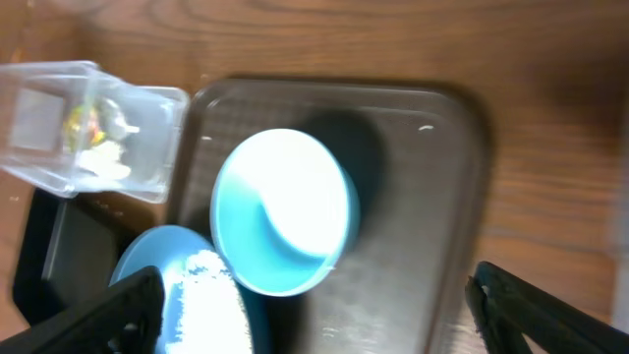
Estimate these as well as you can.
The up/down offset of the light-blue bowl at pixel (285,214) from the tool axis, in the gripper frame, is 7.7 cm down.
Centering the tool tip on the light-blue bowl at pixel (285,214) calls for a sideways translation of 2.4 cm left.
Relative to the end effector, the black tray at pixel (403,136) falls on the right.
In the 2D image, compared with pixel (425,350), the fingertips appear higher.
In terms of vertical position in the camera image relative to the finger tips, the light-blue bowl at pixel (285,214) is further up.
